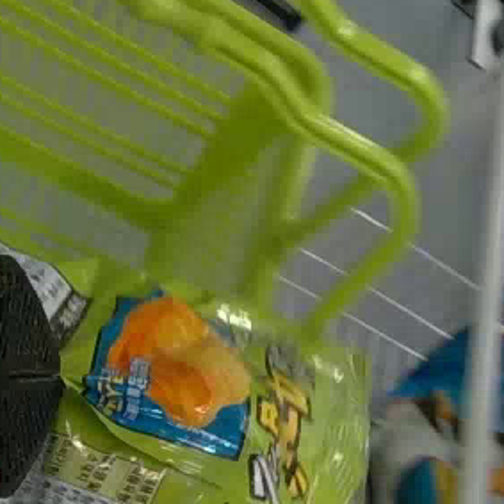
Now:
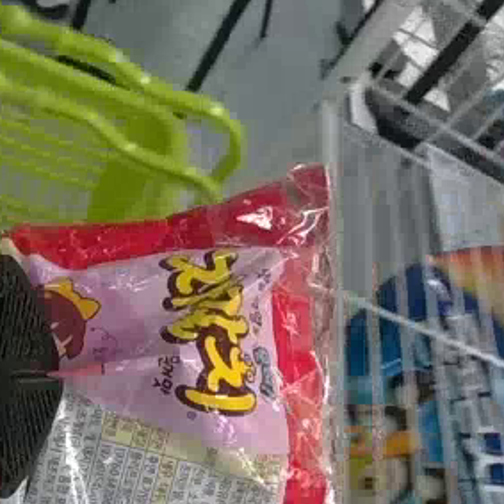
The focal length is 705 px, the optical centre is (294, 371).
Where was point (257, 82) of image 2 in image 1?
[380, 1]
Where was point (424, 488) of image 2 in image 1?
out of view
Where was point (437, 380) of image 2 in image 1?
out of view
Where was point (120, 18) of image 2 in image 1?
out of view
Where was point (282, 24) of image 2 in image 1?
out of view
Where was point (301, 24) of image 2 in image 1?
out of view
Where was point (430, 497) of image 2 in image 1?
out of view
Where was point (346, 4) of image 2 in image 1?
out of view
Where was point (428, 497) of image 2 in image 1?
out of view
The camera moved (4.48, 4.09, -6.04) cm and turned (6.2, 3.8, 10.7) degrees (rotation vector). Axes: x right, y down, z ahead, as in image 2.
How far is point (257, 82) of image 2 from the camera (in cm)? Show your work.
In image 1: (380, 1)
Lens distortion: too large to triangulate
Depth by eye ~ 221.7 cm
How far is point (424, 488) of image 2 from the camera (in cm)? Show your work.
In image 1: out of view, so can't triangulate
Depth by eye ~ 48.3 cm
